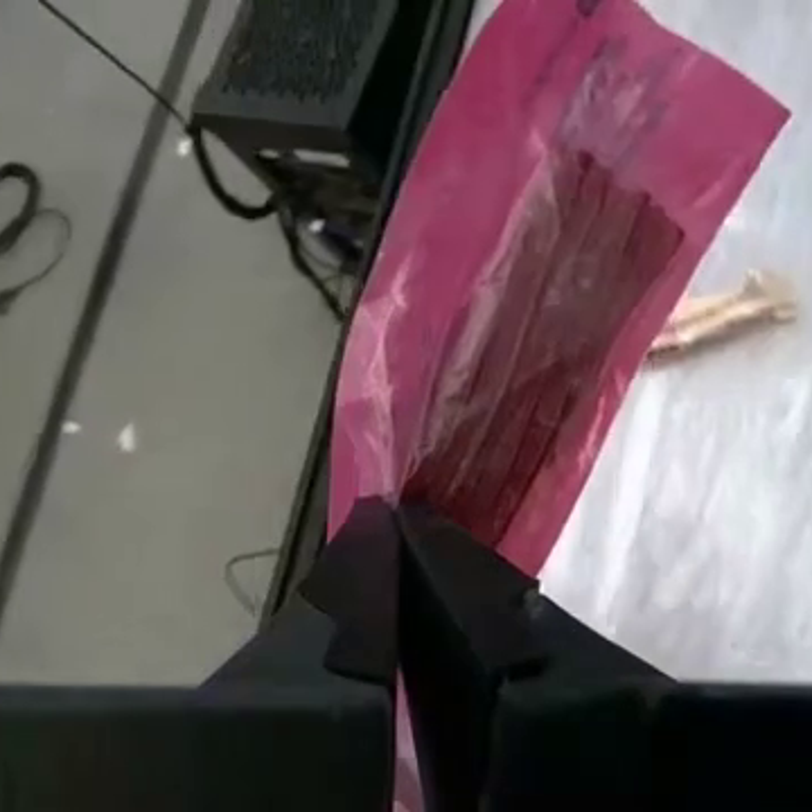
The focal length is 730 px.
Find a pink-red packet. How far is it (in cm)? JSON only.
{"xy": [601, 136], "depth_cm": 10.7}
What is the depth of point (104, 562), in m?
1.52
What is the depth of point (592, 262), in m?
0.11
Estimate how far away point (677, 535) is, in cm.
34.0
